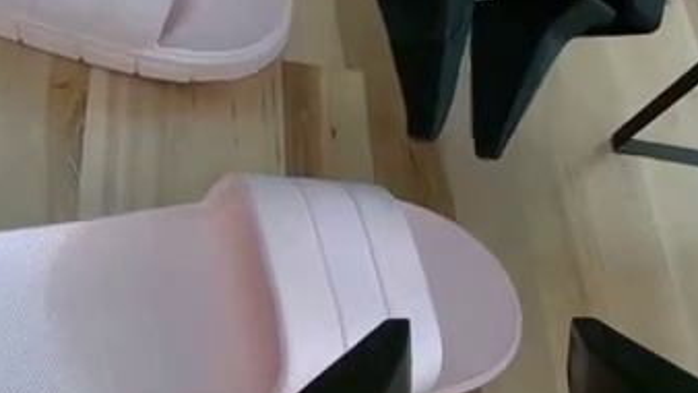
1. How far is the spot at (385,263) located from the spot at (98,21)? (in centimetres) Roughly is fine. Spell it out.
Sixteen centimetres
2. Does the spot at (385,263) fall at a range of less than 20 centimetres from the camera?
No
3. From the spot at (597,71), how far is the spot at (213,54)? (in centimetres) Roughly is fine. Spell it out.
Twenty-five centimetres
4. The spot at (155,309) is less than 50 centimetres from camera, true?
Yes
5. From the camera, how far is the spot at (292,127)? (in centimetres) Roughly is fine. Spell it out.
Thirty-four centimetres
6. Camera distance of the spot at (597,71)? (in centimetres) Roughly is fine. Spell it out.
Forty-three centimetres
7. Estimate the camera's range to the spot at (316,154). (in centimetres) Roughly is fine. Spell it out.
Thirty-four centimetres
